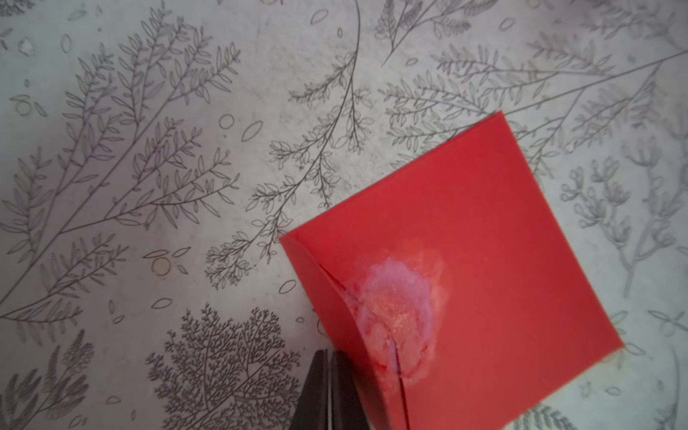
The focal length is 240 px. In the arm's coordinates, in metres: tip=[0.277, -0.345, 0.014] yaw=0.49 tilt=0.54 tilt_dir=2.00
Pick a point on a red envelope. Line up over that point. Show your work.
Red envelope: pixel (443, 276)
Where the gripper would land: (335, 355)
Error right in the picture: about 0.045 m
Error up in the picture: about 0.029 m
Picture right, in the arm's axes = (cos(yaw), sin(yaw)) = (cos(0.49), sin(0.49)) = (0.882, 0.471)
Picture up, in the arm's axes = (-sin(yaw), cos(yaw)) = (-0.471, 0.882)
Move = error right * picture right + error up * picture up = 0.045 * (0.882, 0.471) + 0.029 * (-0.471, 0.882) = (0.026, 0.047) m
Target = tip + move = (0.277, -0.345) + (0.026, 0.047) = (0.303, -0.298) m
Distance to move = sqrt(0.026^2 + 0.047^2) = 0.054 m
Already lined up (within 0.02 m)? 0.054 >= 0.02, so no
